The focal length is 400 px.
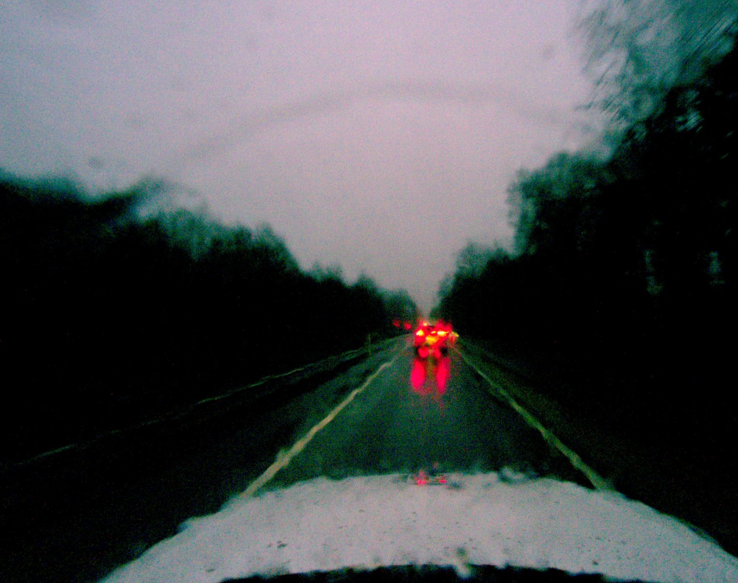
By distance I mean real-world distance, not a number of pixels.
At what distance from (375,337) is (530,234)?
69.0ft

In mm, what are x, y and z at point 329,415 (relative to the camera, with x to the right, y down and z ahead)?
(-661, 2061, 6692)

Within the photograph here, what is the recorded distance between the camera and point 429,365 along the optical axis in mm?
19507

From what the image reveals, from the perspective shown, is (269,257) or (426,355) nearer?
(426,355)

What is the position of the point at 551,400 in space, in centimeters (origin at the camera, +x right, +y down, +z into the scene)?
(365, 216, 749)

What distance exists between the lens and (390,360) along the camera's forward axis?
1683 centimetres

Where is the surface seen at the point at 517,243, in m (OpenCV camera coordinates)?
(12.60, -4.06, 33.06)

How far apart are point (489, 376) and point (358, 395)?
420cm

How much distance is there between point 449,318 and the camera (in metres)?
19.6

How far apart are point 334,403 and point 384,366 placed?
7.51 m

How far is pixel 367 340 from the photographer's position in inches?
1517

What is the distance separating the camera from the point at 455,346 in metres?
19.4

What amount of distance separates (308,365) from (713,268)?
1518cm

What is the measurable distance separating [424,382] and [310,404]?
12471 mm

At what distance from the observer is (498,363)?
1536cm

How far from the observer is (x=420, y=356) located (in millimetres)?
19682

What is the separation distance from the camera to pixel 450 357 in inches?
764

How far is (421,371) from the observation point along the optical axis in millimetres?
19524

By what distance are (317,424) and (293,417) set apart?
0.61 m
